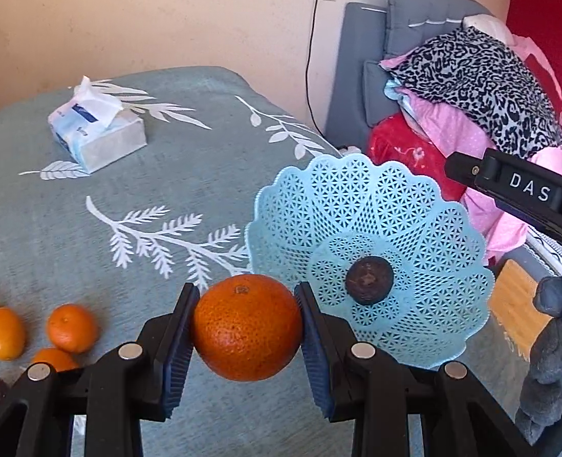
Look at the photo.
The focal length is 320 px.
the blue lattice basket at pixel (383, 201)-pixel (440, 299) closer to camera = pixel (440, 299)
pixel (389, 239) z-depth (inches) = 12.1
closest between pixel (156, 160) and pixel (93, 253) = pixel (93, 253)
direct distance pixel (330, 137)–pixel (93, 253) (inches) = 63.2
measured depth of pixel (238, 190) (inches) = 13.4
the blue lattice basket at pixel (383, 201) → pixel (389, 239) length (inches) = 1.6
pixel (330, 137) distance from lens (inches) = 66.9
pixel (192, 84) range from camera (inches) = 19.3
